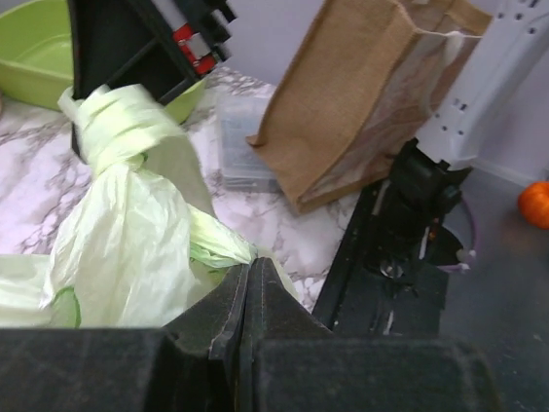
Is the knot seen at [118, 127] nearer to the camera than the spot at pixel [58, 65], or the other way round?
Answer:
knot seen at [118, 127]
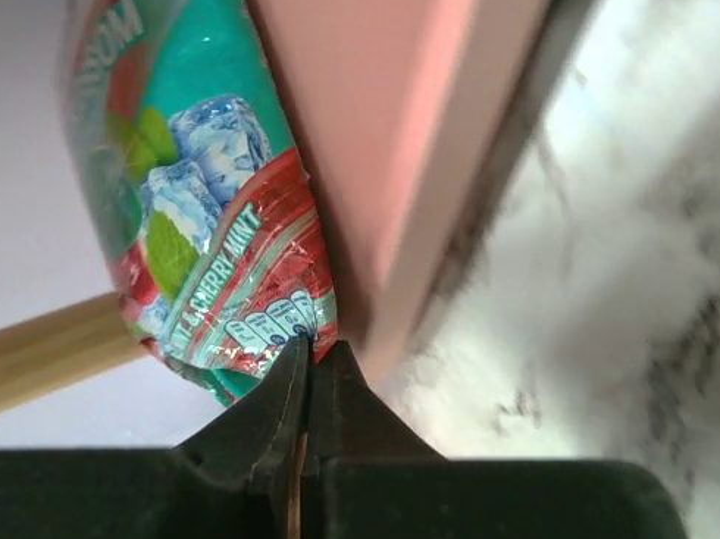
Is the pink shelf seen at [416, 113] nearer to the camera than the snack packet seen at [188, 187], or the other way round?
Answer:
pink shelf
